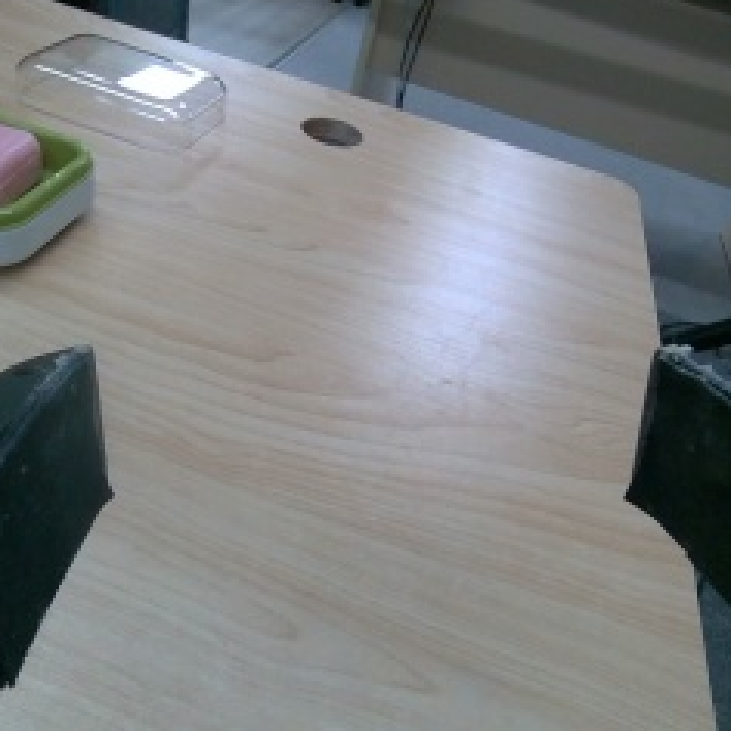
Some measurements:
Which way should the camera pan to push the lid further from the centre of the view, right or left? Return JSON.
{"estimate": "right"}

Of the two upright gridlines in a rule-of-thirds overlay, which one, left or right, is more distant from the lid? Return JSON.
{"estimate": "right"}

